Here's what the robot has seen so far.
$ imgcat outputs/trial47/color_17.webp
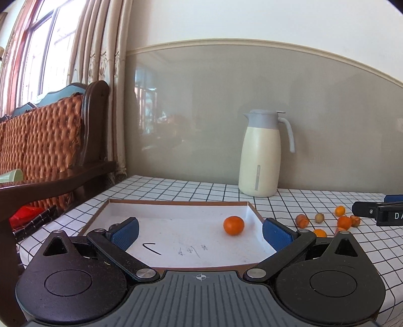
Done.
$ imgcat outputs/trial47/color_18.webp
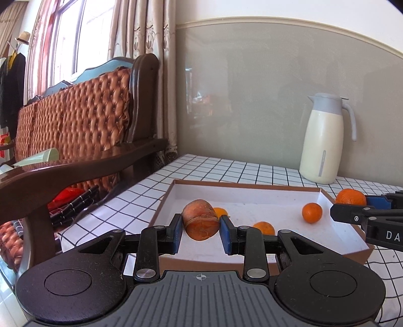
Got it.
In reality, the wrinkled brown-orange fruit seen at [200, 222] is 2.6 centimeters wide.
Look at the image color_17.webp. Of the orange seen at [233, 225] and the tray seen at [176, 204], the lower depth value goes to the orange.
